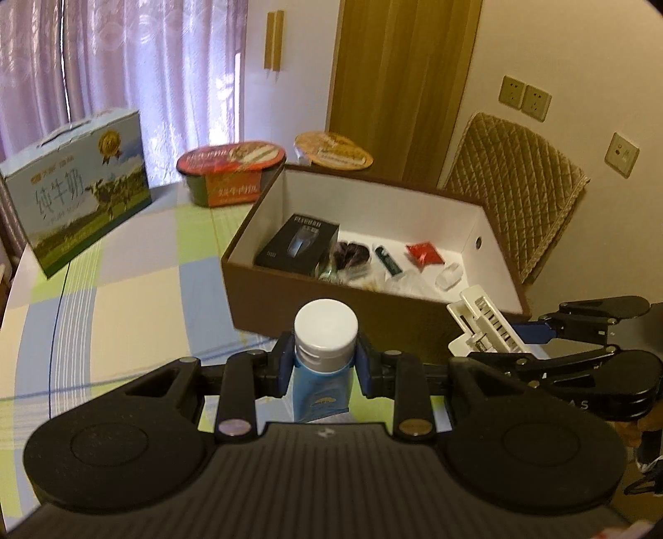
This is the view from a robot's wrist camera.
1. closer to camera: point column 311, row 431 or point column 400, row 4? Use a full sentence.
Of point column 311, row 431 and point column 400, row 4, the one in front from the camera's view is point column 311, row 431.
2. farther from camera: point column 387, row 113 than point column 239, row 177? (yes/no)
yes
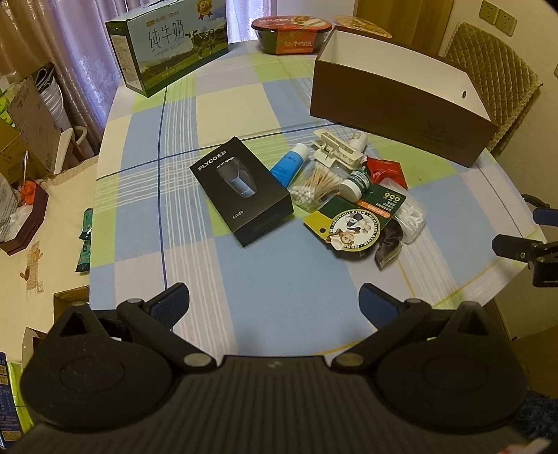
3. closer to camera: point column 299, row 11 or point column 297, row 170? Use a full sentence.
Of point column 299, row 11 and point column 297, row 170, the one in front from the camera's view is point column 297, row 170.
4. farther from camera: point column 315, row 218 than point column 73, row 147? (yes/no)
no
